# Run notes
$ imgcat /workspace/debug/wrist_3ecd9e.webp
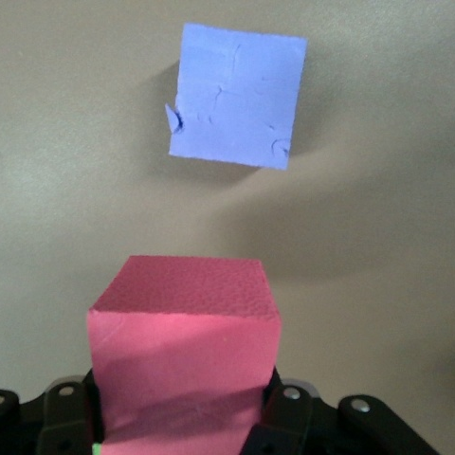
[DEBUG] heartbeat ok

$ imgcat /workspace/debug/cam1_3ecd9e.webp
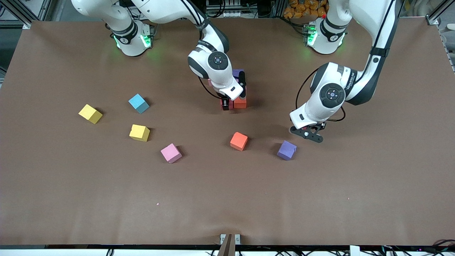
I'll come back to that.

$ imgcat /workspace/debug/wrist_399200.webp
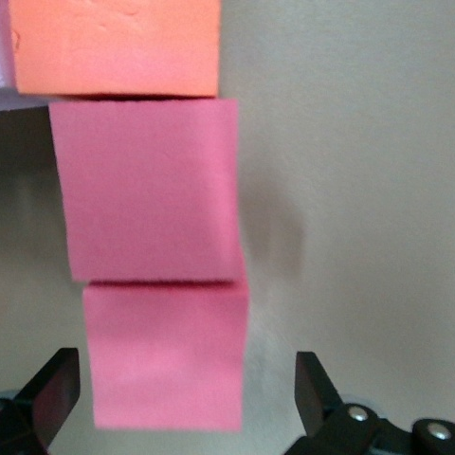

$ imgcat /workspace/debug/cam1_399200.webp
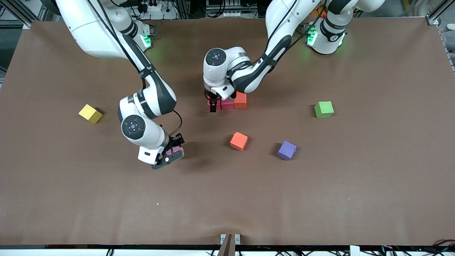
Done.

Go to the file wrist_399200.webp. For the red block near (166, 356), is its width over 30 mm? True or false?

true

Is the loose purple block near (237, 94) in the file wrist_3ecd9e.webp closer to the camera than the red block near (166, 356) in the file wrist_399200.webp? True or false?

false

